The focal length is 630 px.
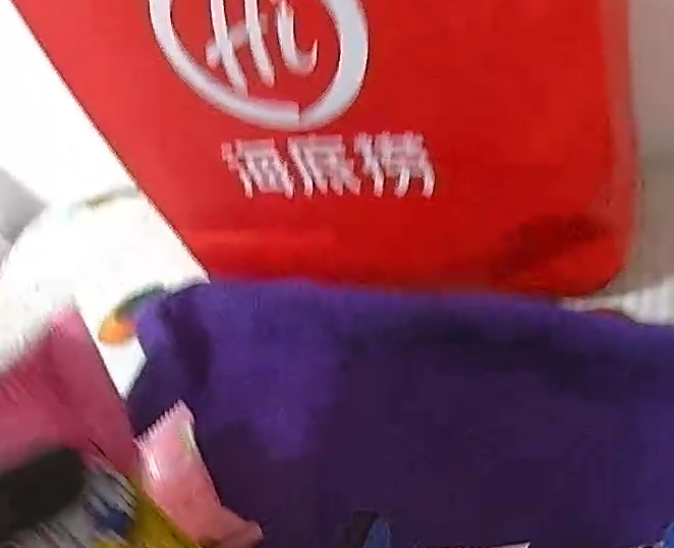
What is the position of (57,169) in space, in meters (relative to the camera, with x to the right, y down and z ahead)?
(-0.252, -0.096, 0.512)

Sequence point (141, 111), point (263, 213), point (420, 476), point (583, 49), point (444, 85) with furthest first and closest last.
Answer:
point (263, 213) > point (141, 111) > point (420, 476) > point (444, 85) > point (583, 49)

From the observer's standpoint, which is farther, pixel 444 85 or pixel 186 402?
pixel 186 402

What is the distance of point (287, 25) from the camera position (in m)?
0.20

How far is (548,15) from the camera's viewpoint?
0.535 ft

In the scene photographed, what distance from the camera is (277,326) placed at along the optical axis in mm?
290

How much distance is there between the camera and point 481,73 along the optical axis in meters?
0.19

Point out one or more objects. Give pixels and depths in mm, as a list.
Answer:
- cloth [514,388]: 238 mm
- small pink packet [188,479]: 249 mm
- tall red paper bag [361,33]: 189 mm

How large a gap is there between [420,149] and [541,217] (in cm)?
5.3

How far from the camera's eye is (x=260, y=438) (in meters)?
0.28

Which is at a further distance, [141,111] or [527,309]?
[141,111]

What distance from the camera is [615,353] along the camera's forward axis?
215mm

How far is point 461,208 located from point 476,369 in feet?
0.21

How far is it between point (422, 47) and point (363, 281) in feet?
0.44

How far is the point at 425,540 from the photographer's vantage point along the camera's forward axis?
0.724ft

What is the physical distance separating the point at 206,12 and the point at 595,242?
0.17m

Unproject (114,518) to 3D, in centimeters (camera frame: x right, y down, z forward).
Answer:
(-6.7, 6.4, 16.1)

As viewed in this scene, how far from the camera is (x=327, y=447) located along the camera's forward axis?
26.2cm
